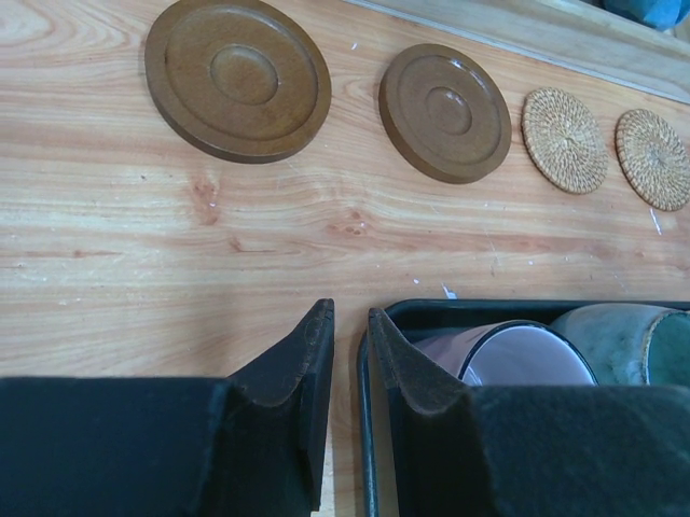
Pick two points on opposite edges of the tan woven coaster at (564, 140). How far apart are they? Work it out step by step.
Real size ≈ 9.7 cm
Edge pixels: (546, 89), (581, 193)
Size in the image = √((581 - 546)² + (193 - 89)²) = 110 px
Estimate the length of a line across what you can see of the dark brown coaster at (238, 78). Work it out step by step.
Real size ≈ 10.7 cm
Edge pixels: (148, 81), (329, 81)
Size in the image = 329 - 148 = 181 px
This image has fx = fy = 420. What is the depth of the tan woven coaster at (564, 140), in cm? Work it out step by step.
Depth = focal length × real size / size in the image = 420 × 9.7 / 110 = 37.0 cm
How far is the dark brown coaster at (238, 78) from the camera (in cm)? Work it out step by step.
Depth = focal length × real size / size in the image = 420 × 10.7 / 181 = 24.8 cm
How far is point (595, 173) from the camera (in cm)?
36.1
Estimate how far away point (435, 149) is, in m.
0.294
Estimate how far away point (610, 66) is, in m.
0.392
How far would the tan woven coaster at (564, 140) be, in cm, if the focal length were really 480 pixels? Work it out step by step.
Depth = focal length × real size / size in the image = 480 × 9.7 / 110 = 42.3 cm
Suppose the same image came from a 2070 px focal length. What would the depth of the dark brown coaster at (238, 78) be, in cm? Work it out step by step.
Depth = focal length × real size / size in the image = 2070 × 10.7 / 181 = 122.4 cm
